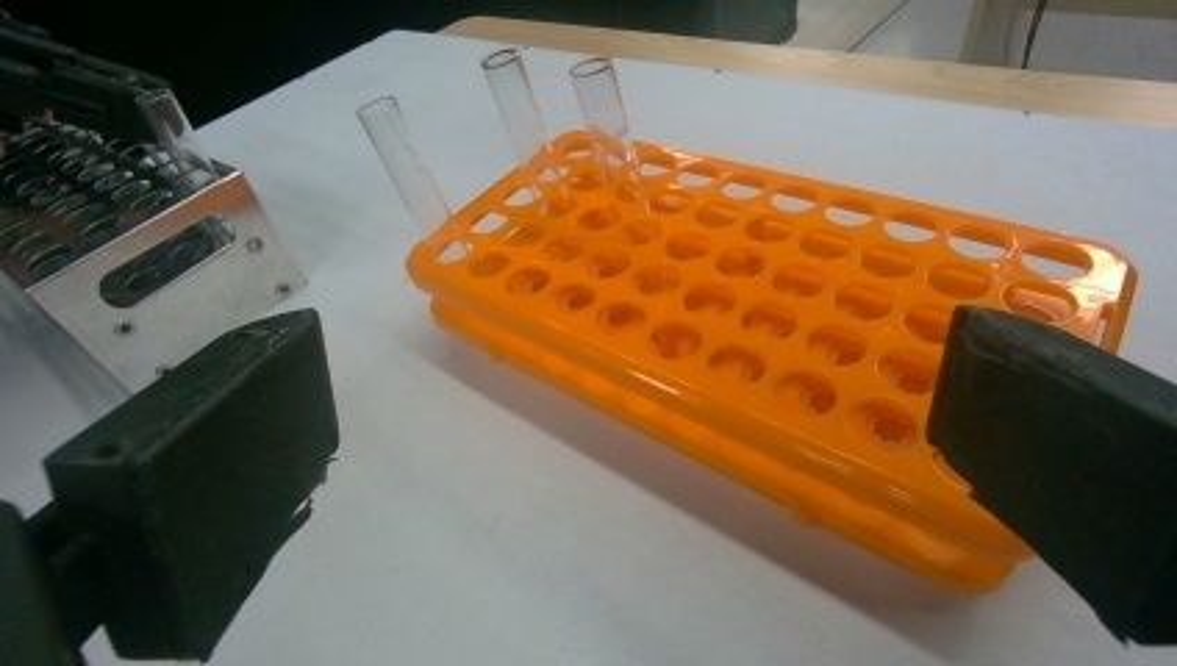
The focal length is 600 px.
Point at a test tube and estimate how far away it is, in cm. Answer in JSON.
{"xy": [381, 117], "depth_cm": 21.6}
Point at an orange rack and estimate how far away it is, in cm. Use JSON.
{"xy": [745, 328], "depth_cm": 20.3}
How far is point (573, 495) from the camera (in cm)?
22.1
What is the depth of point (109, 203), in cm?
28.8
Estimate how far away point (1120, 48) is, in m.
1.42
